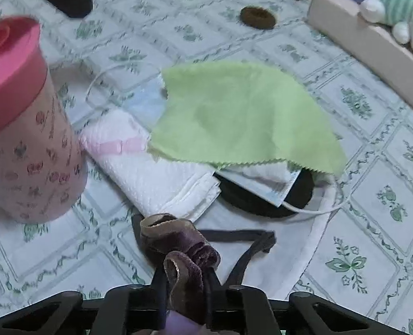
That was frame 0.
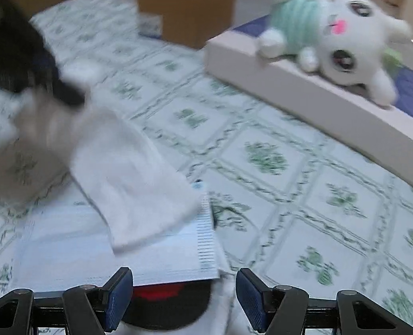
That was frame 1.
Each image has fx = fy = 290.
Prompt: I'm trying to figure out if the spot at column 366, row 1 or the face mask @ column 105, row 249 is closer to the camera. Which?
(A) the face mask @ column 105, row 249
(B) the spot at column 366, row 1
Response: A

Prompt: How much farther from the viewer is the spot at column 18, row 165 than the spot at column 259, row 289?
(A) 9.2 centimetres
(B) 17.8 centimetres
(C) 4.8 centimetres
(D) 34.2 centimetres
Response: B

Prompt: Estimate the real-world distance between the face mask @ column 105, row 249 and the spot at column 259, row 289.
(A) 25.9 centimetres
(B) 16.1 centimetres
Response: B

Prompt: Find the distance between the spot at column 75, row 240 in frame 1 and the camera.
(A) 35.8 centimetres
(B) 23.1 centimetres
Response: B

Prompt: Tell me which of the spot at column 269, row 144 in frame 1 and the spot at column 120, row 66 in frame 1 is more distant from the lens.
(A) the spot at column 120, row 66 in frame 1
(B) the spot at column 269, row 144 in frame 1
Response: A

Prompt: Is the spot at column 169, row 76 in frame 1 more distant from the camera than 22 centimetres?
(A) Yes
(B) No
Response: A

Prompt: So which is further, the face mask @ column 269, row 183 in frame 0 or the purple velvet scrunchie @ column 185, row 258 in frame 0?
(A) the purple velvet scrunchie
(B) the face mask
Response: B

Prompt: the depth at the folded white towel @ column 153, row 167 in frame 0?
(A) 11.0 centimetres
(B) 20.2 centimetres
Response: B

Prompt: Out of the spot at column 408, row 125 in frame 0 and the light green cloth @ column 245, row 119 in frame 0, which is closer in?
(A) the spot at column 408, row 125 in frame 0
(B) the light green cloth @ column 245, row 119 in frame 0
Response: B

